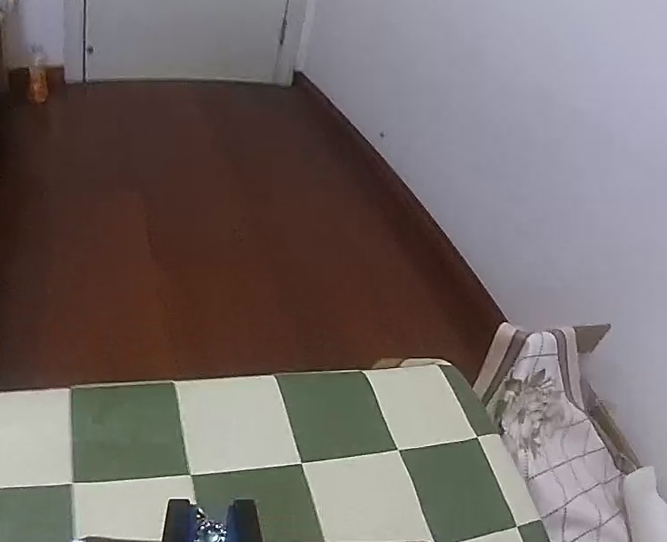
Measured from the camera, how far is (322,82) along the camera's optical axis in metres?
2.077

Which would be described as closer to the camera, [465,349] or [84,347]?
[84,347]

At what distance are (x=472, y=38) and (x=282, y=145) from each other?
774mm

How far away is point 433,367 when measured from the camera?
1.512ft

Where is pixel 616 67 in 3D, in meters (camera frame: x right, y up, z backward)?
(0.548, 0.396, -0.878)

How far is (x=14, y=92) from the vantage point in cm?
177.3

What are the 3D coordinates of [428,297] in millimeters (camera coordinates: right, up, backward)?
(238, -60, -1341)

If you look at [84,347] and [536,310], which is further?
[536,310]

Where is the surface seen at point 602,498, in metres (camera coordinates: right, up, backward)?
(0.418, -0.304, -0.688)

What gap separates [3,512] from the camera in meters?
0.255

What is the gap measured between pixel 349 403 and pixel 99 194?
1150mm

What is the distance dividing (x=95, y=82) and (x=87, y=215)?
1006mm

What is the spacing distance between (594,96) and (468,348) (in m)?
0.631

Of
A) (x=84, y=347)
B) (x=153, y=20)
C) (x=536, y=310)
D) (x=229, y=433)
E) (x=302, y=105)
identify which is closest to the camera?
(x=229, y=433)

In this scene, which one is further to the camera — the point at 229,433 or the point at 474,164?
the point at 474,164

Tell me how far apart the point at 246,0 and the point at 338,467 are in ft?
6.755

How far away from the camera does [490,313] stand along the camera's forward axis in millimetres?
1244

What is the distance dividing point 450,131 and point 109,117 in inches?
43.97

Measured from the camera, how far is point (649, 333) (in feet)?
2.769

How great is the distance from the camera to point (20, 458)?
287 millimetres

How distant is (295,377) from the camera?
40.8 cm

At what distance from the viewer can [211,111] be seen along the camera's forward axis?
1.913 m

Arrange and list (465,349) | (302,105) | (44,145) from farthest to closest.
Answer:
(302,105), (44,145), (465,349)
